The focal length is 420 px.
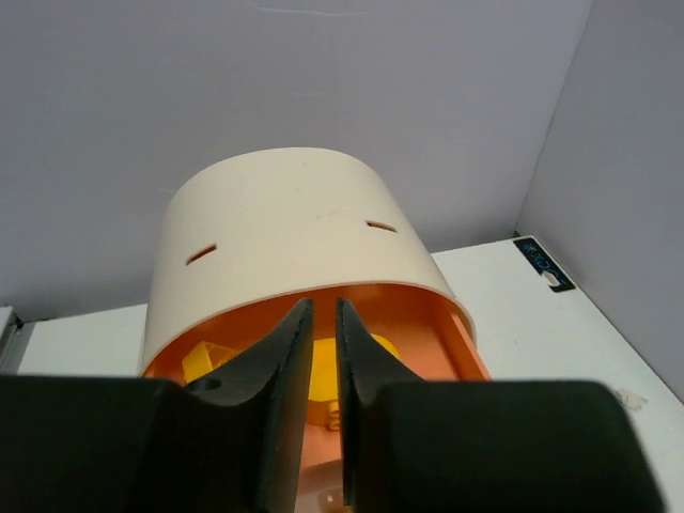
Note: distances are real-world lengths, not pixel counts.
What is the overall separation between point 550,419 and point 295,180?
27.9 cm

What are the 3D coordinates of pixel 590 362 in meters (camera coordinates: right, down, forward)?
(0.283, 0.114, 0.473)

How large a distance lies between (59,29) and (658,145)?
0.572 meters

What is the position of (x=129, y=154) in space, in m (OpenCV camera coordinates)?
(-0.230, -0.117, 0.449)

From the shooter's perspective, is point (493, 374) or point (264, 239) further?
point (493, 374)

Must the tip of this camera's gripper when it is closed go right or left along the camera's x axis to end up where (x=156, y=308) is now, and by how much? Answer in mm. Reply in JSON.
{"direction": "left", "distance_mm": 106}

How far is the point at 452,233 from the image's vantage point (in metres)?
0.655

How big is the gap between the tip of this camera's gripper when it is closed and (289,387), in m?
0.064

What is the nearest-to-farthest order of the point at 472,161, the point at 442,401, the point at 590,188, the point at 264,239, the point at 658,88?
the point at 442,401
the point at 264,239
the point at 658,88
the point at 590,188
the point at 472,161

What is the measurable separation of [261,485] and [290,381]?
0.078 ft

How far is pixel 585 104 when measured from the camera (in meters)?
0.495

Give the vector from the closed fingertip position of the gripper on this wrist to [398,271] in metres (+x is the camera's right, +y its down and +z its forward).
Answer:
(0.037, -0.011, 0.084)

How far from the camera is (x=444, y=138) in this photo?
533 millimetres

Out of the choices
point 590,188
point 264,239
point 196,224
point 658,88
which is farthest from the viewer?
point 590,188

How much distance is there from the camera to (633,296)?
0.472 metres

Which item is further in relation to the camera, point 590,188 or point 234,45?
point 590,188

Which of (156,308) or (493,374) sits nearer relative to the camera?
(156,308)

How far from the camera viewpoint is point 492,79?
0.494m

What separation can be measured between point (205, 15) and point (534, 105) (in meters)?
0.403

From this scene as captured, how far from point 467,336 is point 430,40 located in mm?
344

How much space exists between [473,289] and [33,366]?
0.543m

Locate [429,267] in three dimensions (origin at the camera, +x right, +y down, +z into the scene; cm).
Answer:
(5.5, 0.3, 26.5)

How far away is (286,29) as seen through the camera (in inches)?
15.95

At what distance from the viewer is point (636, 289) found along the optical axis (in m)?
0.467

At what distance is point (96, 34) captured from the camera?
37.1 cm

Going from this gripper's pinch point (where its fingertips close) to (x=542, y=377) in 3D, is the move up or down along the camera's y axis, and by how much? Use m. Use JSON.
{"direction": "down", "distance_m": 0.111}

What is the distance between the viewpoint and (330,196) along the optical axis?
0.937 feet
